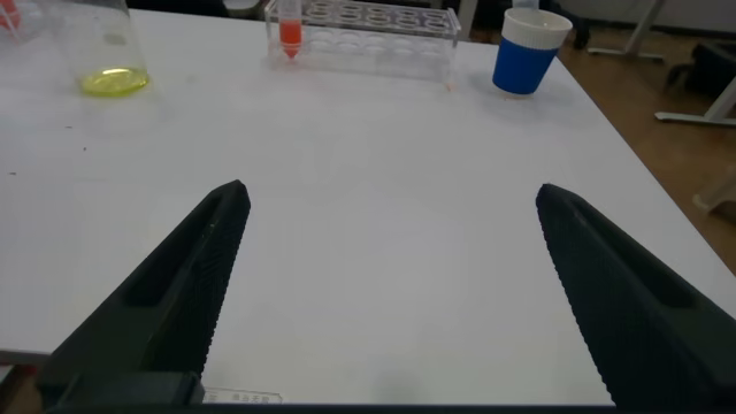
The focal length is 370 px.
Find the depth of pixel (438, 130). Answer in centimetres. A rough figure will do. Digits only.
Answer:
42
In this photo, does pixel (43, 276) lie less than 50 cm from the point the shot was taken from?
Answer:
Yes
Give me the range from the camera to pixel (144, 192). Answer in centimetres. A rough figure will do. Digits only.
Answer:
31
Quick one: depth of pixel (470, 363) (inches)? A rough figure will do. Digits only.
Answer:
9
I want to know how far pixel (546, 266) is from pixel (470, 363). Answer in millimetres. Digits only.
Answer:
110
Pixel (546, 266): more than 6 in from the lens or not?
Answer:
Yes
